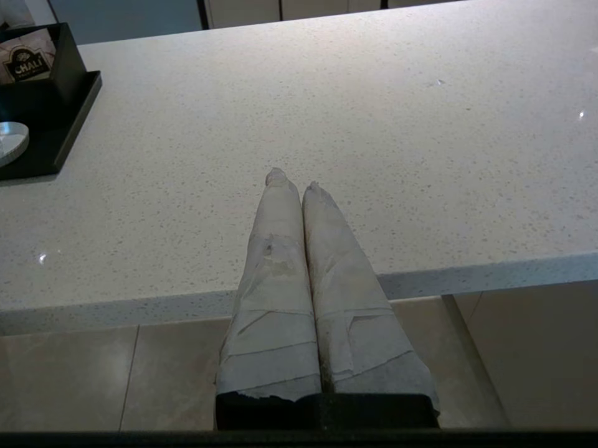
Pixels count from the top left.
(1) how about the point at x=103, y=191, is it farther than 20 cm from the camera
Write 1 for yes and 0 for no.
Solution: 1
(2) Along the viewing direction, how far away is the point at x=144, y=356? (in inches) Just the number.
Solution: 48.1
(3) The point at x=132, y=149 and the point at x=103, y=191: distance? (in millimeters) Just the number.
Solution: 72
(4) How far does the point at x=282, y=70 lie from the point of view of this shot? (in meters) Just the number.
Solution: 0.558
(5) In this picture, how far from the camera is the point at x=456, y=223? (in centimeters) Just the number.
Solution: 33.5
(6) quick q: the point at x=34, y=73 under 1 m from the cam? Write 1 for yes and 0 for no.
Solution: 1
